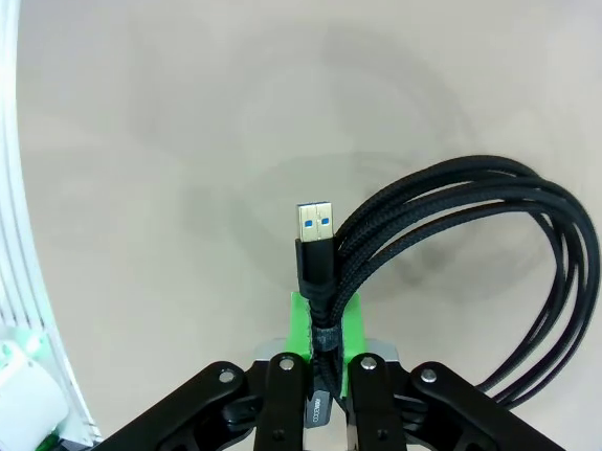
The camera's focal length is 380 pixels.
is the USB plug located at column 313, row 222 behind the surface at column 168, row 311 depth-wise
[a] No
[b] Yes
[a]

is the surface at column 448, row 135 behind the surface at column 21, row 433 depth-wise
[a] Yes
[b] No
[b]

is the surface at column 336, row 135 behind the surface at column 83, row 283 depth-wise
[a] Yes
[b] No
[b]

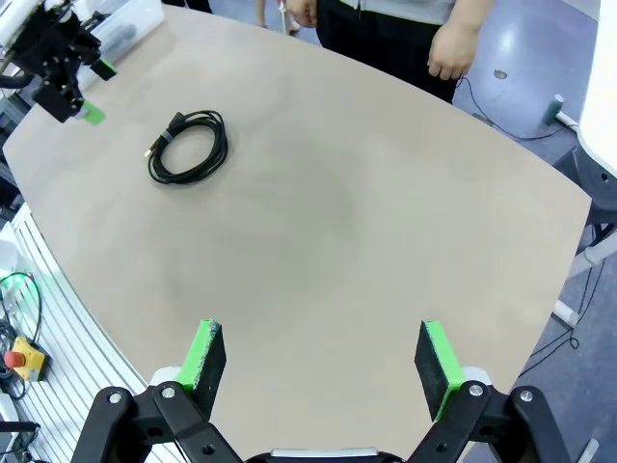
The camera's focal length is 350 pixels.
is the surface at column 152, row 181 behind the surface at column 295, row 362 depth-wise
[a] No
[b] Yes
[b]

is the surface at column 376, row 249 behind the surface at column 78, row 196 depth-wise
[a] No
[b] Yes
[a]

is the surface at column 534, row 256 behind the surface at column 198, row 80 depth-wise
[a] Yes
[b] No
[b]

